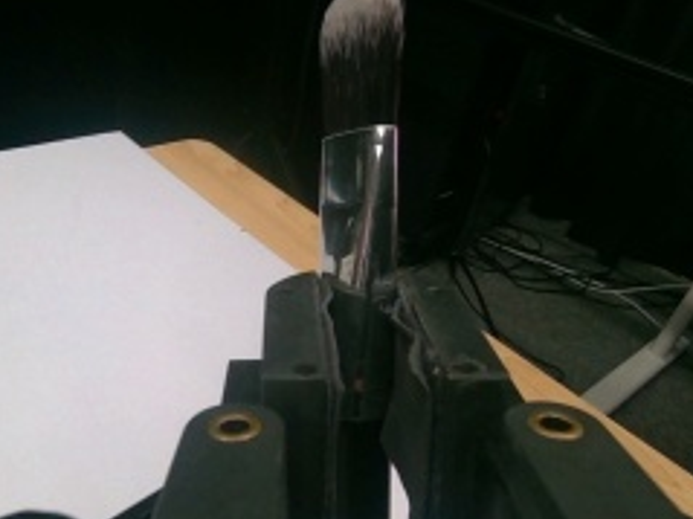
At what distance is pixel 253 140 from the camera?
1.62 metres

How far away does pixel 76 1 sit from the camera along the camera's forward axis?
3.617 feet

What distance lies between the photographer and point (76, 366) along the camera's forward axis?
0.36 metres

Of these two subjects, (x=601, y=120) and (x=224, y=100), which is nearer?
(x=224, y=100)

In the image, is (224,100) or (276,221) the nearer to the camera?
(276,221)

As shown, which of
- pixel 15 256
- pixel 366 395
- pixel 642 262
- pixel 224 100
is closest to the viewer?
pixel 366 395

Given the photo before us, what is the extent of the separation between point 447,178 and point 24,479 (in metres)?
1.46

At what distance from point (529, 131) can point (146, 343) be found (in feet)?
4.93

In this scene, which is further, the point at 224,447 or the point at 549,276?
the point at 549,276

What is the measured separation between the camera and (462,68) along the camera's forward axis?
149.7cm

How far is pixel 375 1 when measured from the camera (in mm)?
79

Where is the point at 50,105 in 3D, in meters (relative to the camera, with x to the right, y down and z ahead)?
(-0.553, -0.287, 1.148)

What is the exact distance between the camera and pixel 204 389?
36.5 cm

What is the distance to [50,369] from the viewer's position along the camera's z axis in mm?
349

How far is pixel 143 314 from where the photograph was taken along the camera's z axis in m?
0.41

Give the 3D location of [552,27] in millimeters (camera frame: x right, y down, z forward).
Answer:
(331, -376, 1064)

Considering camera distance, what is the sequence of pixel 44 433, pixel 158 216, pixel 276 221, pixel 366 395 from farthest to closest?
pixel 276 221
pixel 158 216
pixel 44 433
pixel 366 395

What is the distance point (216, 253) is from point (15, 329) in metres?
0.16

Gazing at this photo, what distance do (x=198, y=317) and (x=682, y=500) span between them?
1.082 ft

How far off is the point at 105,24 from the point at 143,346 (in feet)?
3.22

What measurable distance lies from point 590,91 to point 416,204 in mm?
664

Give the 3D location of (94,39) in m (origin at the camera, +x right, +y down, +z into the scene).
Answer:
(-0.472, -0.412, 1.160)

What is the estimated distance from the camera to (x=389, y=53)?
3.20 inches
